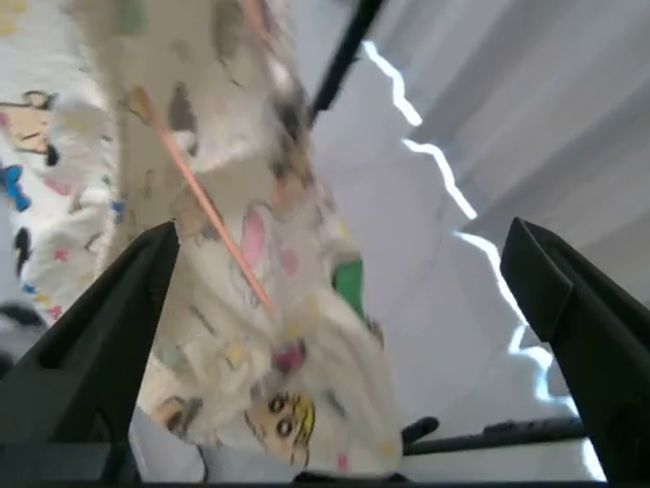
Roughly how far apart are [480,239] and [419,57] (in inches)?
29.45

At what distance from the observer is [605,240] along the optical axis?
1253 millimetres

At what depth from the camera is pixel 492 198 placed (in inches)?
61.62

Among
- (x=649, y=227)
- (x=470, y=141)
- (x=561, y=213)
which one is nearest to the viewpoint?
(x=649, y=227)

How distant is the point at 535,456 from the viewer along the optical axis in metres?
1.228

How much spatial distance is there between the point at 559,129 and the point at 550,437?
97.6 cm

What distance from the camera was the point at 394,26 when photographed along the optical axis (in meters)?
1.722

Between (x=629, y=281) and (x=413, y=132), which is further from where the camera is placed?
(x=413, y=132)

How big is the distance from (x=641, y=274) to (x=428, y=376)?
62.9 centimetres

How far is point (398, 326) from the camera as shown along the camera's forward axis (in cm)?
128.1

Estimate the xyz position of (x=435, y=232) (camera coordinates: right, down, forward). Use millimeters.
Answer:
(368, -39, 1482)

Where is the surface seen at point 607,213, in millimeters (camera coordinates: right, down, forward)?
(780, -84, 1230)

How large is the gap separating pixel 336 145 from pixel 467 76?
0.484 m

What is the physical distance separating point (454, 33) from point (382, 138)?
16.98 inches

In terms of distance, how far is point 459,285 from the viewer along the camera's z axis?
1419mm

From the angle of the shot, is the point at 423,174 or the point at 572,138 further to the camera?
the point at 423,174

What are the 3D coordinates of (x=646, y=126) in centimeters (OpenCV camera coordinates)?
(78.5, -28.7, 108.6)

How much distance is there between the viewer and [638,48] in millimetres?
1064

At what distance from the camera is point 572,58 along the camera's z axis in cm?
120.4

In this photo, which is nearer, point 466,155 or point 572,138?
point 572,138

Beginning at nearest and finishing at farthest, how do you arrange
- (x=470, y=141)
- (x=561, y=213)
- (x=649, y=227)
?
(x=649, y=227), (x=561, y=213), (x=470, y=141)

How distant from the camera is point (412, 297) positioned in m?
1.340

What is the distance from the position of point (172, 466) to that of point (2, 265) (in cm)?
63.7
